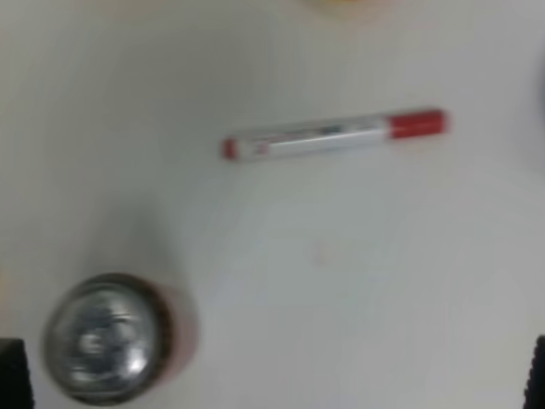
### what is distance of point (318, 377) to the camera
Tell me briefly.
Relative to the camera, point (318, 377) sits at a depth of 15.9 in.

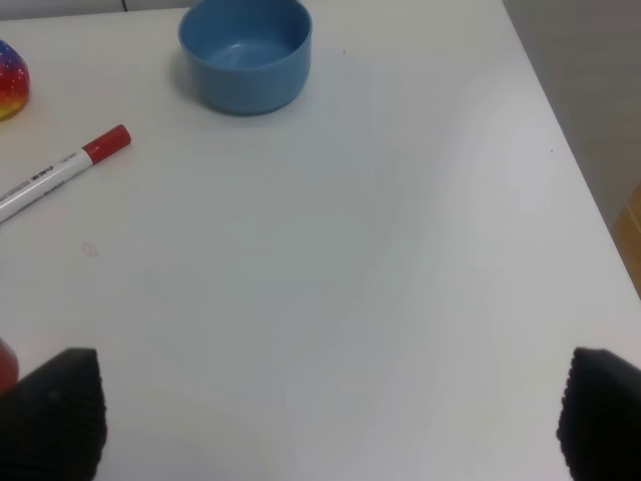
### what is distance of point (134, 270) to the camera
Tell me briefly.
Relative to the camera, point (134, 270) sits at a depth of 17.1 in.

